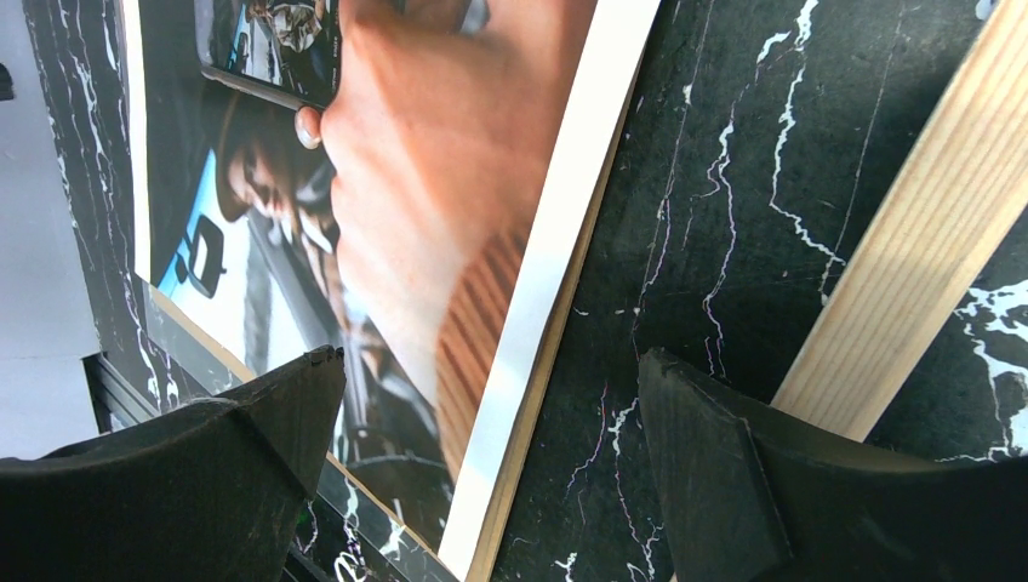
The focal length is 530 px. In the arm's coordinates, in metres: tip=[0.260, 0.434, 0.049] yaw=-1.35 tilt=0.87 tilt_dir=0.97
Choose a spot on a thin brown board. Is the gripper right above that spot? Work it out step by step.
Thin brown board: at (951, 209)
Going straight down, the gripper lands at: (533, 336)
Offset right in the picture ≈ 0.095 m
Offset up in the picture ≈ 0.047 m
Picture right, in the arm's axes = (cos(yaw), sin(yaw)) = (cos(-1.35), sin(-1.35)) = (0.219, -0.976)
Picture up, in the arm's axes = (-sin(yaw), cos(yaw)) = (0.976, 0.219)
Move = offset right * picture right + offset up * picture up = 0.095 * (0.219, -0.976) + 0.047 * (0.976, 0.219) = (0.067, -0.082) m
Target = tip + move = (0.260, 0.434) + (0.067, -0.082) = (0.327, 0.352) m
Length of the move = sqrt(0.067^2 + (-0.082)^2) = 0.106 m
Lined up (within 0.02 m)? 0.106 >= 0.02, so no
